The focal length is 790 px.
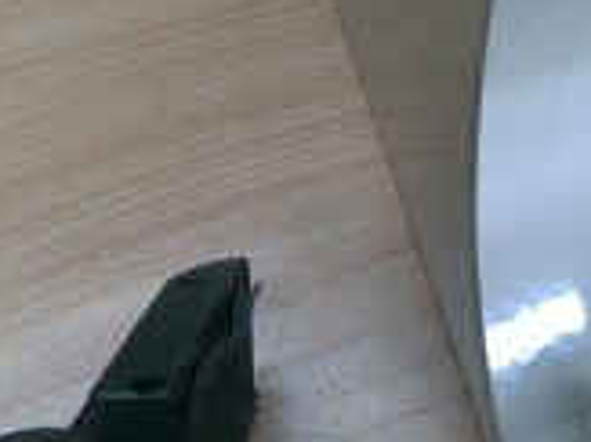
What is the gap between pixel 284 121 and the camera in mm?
139

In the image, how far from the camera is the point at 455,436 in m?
0.105

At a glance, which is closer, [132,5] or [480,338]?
[480,338]

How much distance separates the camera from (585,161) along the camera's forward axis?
13.1cm

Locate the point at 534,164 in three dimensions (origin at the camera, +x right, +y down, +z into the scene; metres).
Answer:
(0.040, -0.009, 0.131)

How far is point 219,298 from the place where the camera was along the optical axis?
0.282ft

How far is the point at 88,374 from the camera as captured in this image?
0.370 ft

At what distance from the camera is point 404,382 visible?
0.360ft

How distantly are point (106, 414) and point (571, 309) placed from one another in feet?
0.245

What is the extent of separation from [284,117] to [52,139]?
0.130ft

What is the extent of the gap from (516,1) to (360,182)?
0.055 meters

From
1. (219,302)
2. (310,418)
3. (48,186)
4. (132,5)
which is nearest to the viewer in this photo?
(219,302)

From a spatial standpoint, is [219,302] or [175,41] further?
[175,41]

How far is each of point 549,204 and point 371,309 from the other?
0.116ft

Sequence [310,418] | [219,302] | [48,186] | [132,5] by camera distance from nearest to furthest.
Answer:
[219,302], [310,418], [48,186], [132,5]

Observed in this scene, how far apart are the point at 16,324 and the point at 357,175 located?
0.058m

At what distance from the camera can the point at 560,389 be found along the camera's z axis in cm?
10.8

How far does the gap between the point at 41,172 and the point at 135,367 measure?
7.1 cm

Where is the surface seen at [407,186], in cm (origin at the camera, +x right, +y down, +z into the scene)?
(1.7, -0.5, 12.1)

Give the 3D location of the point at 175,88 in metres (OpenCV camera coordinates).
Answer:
(-0.021, -0.023, 0.144)

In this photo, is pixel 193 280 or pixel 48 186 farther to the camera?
pixel 48 186

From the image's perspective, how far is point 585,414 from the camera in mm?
105

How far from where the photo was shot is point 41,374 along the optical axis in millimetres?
113
